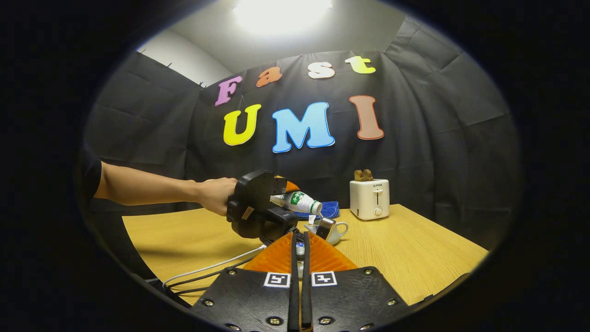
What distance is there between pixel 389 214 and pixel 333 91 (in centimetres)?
84.1

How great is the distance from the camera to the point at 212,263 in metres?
0.219

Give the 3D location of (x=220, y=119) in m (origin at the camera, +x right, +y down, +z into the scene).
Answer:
(-0.569, -0.434, 0.946)

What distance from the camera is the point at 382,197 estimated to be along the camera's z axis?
1.500 ft

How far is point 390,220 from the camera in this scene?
16.56 inches

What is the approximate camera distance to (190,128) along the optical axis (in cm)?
98.5

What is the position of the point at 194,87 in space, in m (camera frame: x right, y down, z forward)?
(-1.053, -0.979, 1.019)

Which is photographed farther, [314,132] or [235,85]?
[235,85]

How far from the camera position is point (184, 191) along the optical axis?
21.6 centimetres

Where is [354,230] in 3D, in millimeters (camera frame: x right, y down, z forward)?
(190, 219, 404)

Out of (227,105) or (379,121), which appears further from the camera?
(227,105)

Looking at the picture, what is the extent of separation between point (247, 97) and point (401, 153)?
1128 millimetres

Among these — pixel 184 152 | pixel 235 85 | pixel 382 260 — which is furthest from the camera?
pixel 235 85

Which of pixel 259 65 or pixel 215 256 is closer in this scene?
pixel 215 256

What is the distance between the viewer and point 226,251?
28.7 cm

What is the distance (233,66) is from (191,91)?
1.389 metres

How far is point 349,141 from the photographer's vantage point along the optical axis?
28.99 inches

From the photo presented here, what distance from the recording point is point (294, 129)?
812 millimetres

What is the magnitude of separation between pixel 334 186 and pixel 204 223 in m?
0.667

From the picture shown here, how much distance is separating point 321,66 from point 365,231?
121.0cm

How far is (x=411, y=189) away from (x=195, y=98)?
1923mm

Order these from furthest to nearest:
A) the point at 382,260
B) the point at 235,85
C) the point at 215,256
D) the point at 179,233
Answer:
the point at 235,85, the point at 179,233, the point at 215,256, the point at 382,260

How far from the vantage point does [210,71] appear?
4.613 feet
